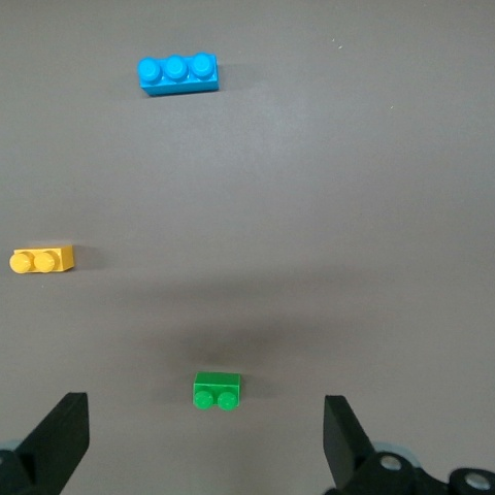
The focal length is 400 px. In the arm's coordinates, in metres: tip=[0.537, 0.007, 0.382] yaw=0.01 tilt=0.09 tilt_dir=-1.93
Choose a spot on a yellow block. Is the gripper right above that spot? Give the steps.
Yellow block: at (38, 260)
Going straight down, the gripper lands at: (235, 248)
Gap right in the picture ~ -0.248 m
Gap up in the picture ~ -0.004 m
Picture right, in the arm's axes = (cos(yaw), sin(yaw)) = (cos(0.01), sin(0.01)) = (1.000, 0.010)
Picture up, in the arm's axes = (-sin(yaw), cos(yaw)) = (-0.010, 1.000)
Move = gap right * picture right + gap up * picture up = -0.248 * (1.000, 0.010) + (-0.004) * (-0.010, 1.000) = (-0.248, -0.006) m
Target = tip + move = (0.537, 0.007) + (-0.248, -0.006) = (0.289, 0.001) m
Length of the move = sqrt((-0.248)**2 + (-0.006)**2) = 0.248 m
Lined up (within 0.02 m)? 0.248 >= 0.02, so no
